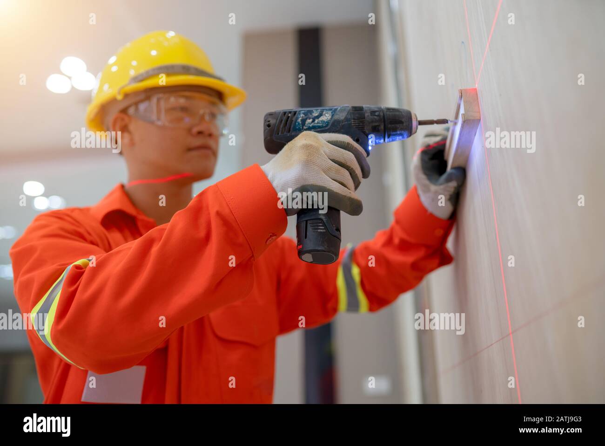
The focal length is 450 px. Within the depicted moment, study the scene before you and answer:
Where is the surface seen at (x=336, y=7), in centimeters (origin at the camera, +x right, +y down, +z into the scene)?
(21, -137, 288)

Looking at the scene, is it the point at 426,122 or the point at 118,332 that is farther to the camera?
the point at 426,122

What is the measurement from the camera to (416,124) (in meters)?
0.96

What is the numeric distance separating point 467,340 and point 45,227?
1025 millimetres

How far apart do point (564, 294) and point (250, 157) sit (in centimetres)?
229

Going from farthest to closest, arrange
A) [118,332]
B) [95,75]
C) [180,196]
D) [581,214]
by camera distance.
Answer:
[95,75] > [180,196] > [118,332] > [581,214]

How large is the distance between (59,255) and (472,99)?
2.93 ft

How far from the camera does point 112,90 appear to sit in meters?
1.46

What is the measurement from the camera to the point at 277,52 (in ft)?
10.2

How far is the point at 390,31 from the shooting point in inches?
91.5

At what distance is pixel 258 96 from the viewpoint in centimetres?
296

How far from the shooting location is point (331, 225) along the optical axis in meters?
0.82

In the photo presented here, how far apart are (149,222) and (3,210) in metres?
1.51

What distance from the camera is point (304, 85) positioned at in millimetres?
3049

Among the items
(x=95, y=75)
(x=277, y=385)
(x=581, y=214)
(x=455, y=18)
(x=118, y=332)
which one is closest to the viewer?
(x=581, y=214)

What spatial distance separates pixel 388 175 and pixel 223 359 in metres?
1.93

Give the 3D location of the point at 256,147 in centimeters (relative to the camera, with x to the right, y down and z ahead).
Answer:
(-27, -44, 269)

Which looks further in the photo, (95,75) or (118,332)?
(95,75)

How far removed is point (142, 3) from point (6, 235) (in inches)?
54.6

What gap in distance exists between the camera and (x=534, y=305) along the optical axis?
1.98 ft

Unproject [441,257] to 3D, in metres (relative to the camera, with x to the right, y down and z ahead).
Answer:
(0.37, 0.09, 1.21)

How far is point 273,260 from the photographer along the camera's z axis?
1456 mm

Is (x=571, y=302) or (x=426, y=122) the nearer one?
(x=571, y=302)
